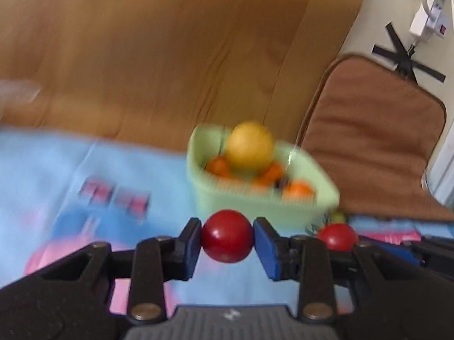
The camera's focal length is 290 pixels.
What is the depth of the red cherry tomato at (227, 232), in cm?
15.0
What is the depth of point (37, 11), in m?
0.334
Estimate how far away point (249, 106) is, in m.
0.482
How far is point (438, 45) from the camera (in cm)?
47.5
